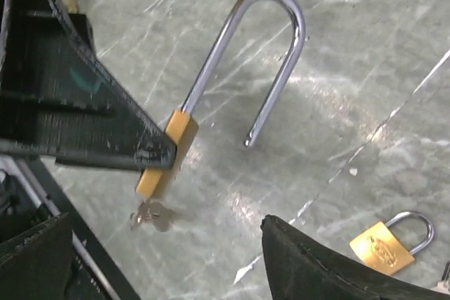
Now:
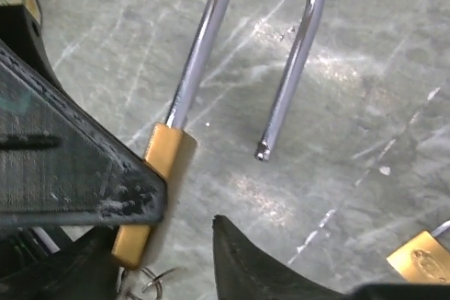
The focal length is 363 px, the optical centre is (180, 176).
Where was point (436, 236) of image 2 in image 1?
[389, 226]
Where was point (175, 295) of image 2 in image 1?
[170, 271]
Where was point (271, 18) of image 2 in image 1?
[273, 42]
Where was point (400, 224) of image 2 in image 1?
[362, 216]
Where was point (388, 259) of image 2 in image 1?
[350, 244]
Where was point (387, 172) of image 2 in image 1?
[354, 173]
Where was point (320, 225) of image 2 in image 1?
[298, 215]
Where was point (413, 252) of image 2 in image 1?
[369, 238]
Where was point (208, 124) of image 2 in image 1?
[212, 125]
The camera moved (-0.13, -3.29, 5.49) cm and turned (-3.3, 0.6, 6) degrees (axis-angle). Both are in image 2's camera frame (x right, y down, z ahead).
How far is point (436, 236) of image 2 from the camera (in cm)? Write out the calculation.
In image 1: (389, 226)
Lens distortion: small
Corrected for the turn = (389, 226) rotated by (3.3, -0.6, -6) degrees = (386, 183)
Disparity in y = 183 - 236 = -53 px
Pixels from centre = 183 - 176 = 7 px
Depth = (focal length · move down - pixels from centre · move ahead) / disparity = (363 · (-3.29) - 7 · 5.49) / (-53) = (-1194.27 - 38.43) / (-53) = -1232.7 / (-53) = 23.3 cm
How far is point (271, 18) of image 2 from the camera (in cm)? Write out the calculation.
In image 1: (273, 42)
Lens distortion: small
Corrected for the turn = (273, 42) rotated by (3.3, -0.6, -6) degrees = (255, 9)
Disparity in x = 255 - 271 = -16 px
Pixels from centre = 255 - 180 = 75 px
Depth = (focal length · move right - pixels from centre · move ahead) / disparity = (363 · (-0.13) - 75 · 5.49) / (-16) = (-47.19 - 411.75) / (-16) = -458.94 / (-16) = 28.7 cm
